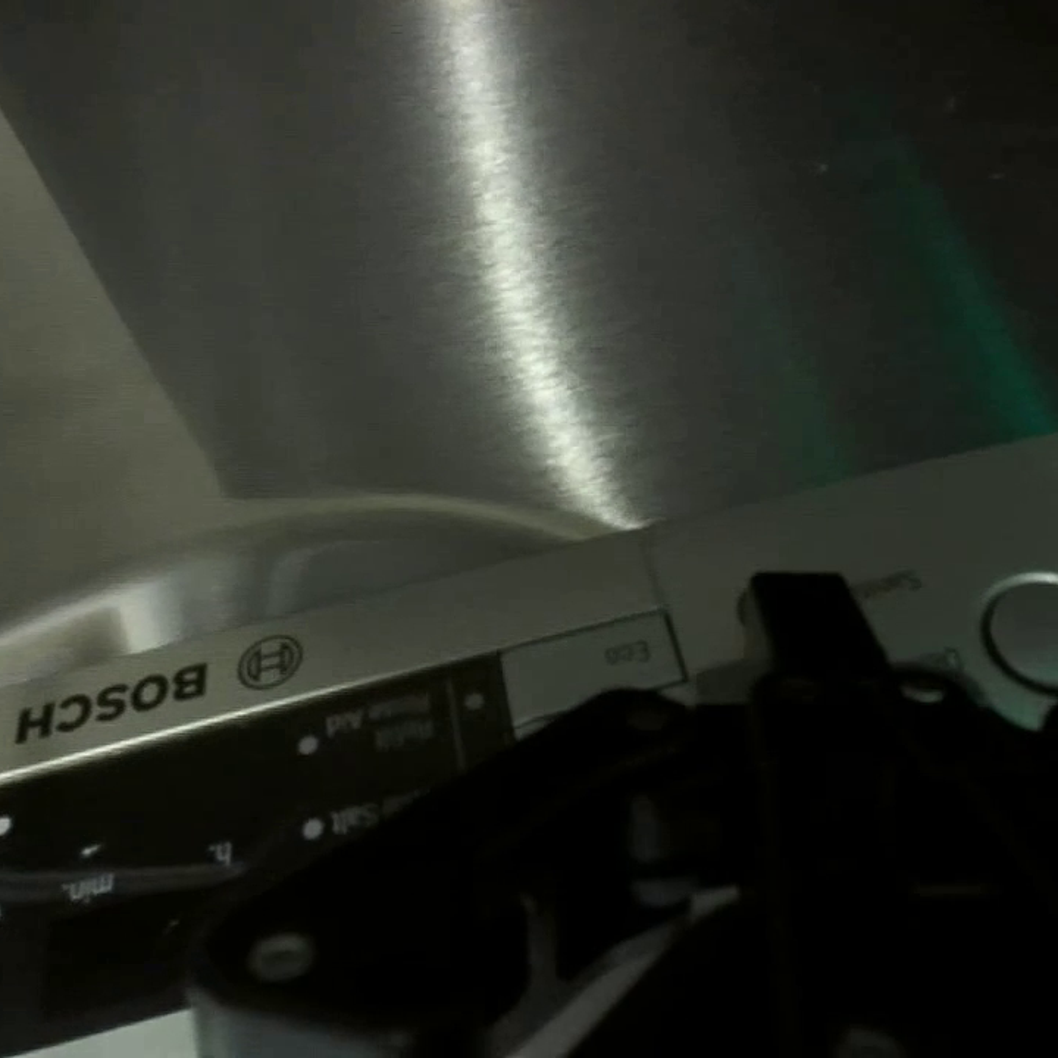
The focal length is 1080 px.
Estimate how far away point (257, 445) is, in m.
0.265
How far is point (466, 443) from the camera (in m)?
0.252
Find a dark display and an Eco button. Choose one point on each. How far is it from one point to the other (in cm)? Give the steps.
Dark display: at (134, 882), depth ≈ 16.7 cm
Eco button: at (598, 656), depth ≈ 17.8 cm
Gap across the image ≈ 8.0 cm
Depth gap = 17.8 − 16.7 = 1.1 cm
Distance = √(gap across the image² + depth gap²) = √(8.0² + 1.1²) = 8.1 cm
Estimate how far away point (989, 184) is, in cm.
29.5
